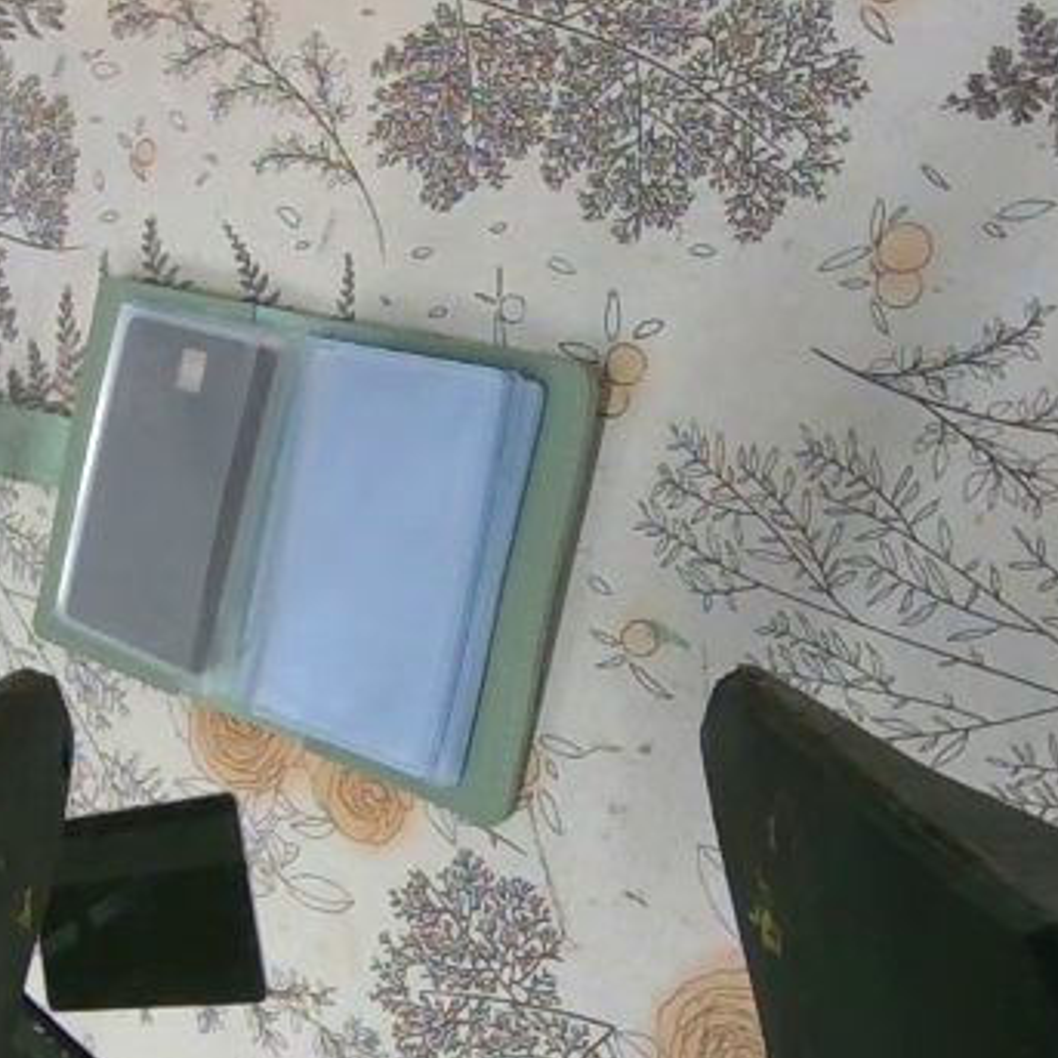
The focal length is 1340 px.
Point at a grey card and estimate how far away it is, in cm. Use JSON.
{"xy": [155, 522], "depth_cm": 35.4}
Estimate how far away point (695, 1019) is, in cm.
27.4
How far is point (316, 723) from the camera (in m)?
0.321
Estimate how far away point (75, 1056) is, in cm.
38.0
